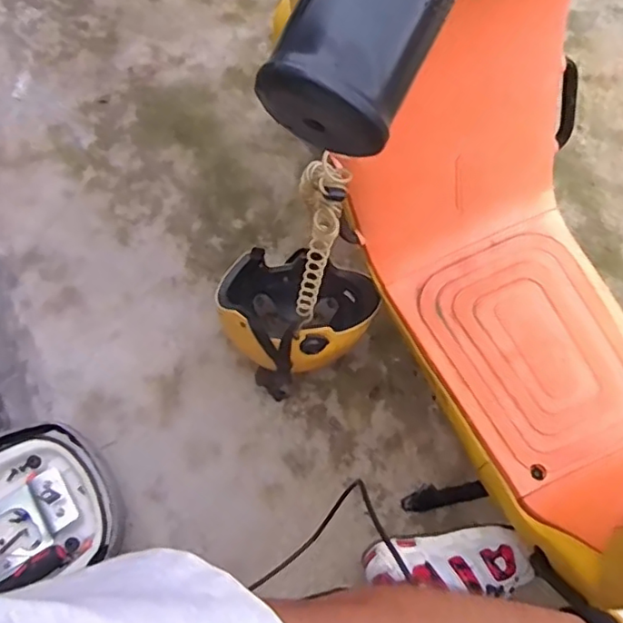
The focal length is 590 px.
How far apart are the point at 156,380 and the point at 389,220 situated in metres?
0.502

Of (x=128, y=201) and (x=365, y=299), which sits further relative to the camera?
(x=128, y=201)

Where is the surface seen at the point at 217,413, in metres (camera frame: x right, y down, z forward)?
(-0.158, 0.171, 0.992)

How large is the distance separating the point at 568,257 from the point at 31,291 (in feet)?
3.026

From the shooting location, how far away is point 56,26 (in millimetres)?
1325

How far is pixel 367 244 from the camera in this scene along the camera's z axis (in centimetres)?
82.4

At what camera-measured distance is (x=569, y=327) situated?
31.17 inches

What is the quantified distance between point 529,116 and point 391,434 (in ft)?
1.813

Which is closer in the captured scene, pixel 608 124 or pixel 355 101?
pixel 355 101

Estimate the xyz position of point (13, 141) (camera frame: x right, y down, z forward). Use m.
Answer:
(-0.622, -0.355, 1.222)

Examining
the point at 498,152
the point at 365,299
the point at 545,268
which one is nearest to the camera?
the point at 498,152

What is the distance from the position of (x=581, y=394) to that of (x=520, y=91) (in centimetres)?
38.0

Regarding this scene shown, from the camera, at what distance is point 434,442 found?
1030 millimetres

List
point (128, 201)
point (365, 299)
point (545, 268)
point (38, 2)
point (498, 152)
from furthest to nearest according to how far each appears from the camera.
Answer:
point (38, 2), point (128, 201), point (365, 299), point (545, 268), point (498, 152)

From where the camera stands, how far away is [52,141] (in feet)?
4.046

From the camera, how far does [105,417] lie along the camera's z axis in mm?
1005

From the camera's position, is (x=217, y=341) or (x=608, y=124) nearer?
(x=217, y=341)

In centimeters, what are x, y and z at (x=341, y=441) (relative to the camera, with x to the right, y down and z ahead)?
(5.1, 21.9, 99.8)

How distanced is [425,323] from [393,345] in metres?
0.240

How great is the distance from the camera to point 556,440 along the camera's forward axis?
0.747 metres

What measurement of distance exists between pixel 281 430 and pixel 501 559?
15.36 inches

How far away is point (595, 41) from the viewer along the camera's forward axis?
1.378m

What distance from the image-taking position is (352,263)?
116.2cm
